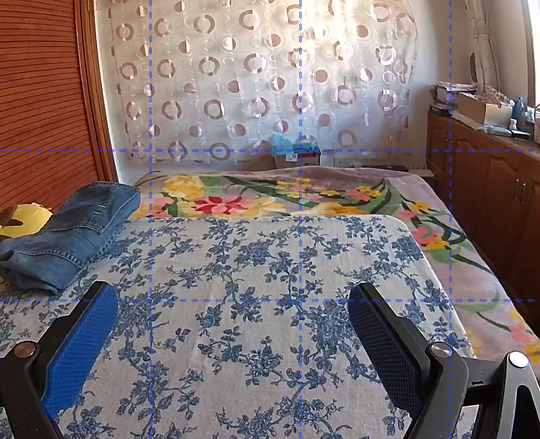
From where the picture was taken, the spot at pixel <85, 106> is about 1.120 metres away.
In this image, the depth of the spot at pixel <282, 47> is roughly 1.809 metres.
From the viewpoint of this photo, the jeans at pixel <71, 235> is 0.366 metres away.
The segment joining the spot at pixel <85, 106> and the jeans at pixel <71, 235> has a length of 1.061 metres.
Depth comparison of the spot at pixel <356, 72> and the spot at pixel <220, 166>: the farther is the spot at pixel <220, 166>.
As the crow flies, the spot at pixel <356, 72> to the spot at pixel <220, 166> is 1.166 metres.
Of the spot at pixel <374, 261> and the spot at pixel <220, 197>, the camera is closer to the spot at pixel <374, 261>.
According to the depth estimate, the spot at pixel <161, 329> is 0.295 metres from the camera.
